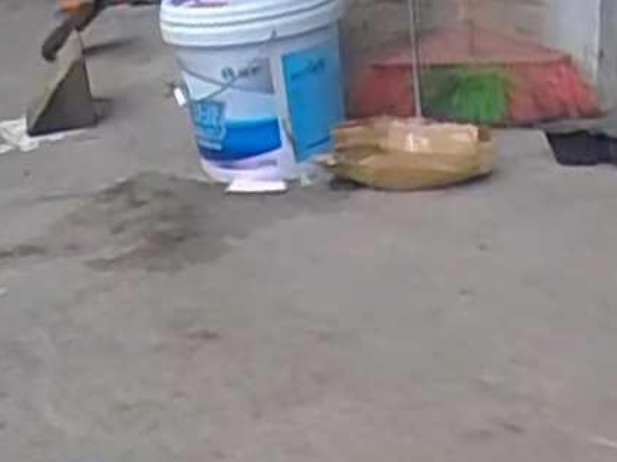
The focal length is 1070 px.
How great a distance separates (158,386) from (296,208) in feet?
1.477

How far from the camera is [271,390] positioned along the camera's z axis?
1052 millimetres

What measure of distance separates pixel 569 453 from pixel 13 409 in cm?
53.2

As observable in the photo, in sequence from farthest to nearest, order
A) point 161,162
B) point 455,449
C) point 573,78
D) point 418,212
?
point 161,162
point 573,78
point 418,212
point 455,449

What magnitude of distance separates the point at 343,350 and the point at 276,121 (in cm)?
50.9

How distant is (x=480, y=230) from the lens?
134.3 cm

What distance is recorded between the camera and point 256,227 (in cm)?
141.4

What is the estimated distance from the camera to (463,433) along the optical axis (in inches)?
37.40

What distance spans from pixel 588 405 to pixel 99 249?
69.5 cm

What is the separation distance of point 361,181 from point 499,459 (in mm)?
647

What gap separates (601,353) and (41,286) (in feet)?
2.229

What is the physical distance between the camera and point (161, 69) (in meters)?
2.265

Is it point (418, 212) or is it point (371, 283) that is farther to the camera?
point (418, 212)

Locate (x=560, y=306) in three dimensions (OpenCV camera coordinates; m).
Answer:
(0.263, 0.079, 1.125)

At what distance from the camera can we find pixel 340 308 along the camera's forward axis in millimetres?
1191

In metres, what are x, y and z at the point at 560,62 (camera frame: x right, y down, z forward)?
(0.362, -0.243, 1.548)

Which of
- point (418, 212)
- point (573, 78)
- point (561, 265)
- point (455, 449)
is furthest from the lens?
point (573, 78)

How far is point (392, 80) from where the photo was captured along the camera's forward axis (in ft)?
5.523

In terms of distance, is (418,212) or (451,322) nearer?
(451,322)

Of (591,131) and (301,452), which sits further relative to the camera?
(591,131)

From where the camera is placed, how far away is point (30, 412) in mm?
1054

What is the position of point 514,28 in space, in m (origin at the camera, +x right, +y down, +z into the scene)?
(0.309, -0.304, 1.612)

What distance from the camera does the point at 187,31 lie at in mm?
1483
